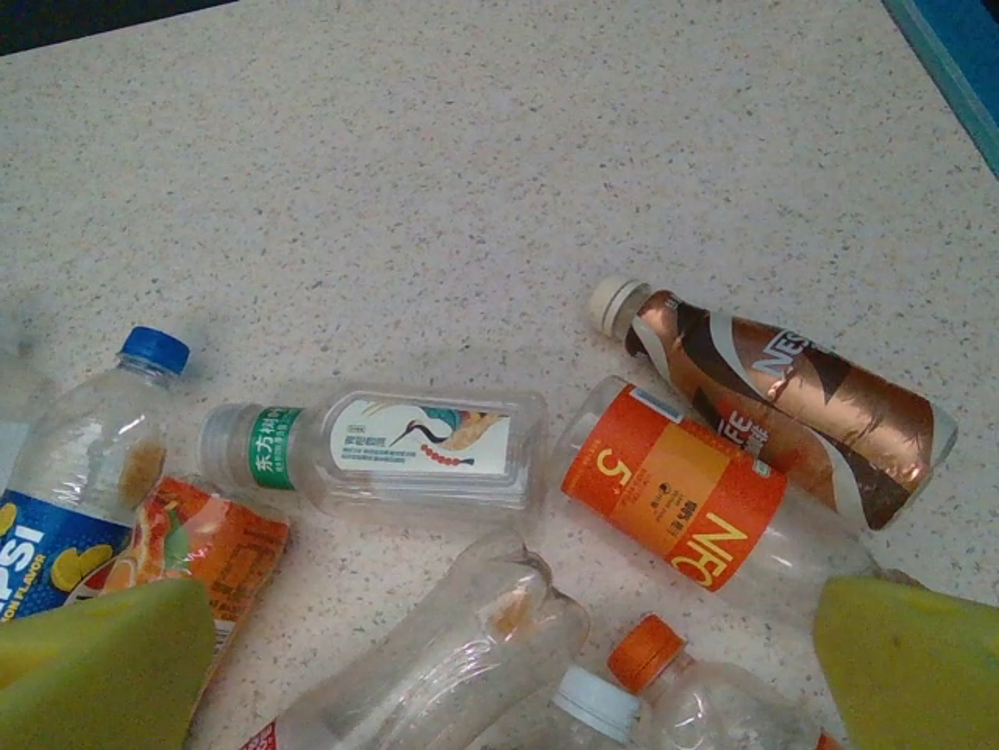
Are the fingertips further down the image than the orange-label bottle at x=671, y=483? yes
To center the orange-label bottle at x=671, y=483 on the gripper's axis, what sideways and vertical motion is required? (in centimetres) right by 6.5 centimetres; down by 7.0 centimetres
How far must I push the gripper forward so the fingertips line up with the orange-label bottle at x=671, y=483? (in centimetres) 12.9 centimetres
